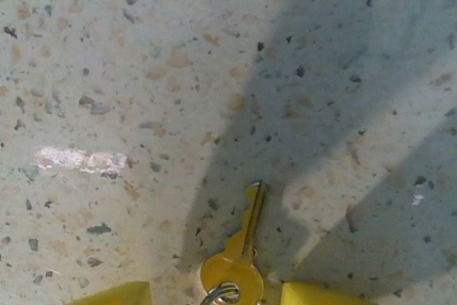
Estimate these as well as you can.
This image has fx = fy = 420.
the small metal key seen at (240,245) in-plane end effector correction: 5 millimetres to the right, 15 millimetres up
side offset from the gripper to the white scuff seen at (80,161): 29 millimetres to the left
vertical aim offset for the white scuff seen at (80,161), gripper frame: 30 millimetres up
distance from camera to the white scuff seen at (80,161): 89 millimetres
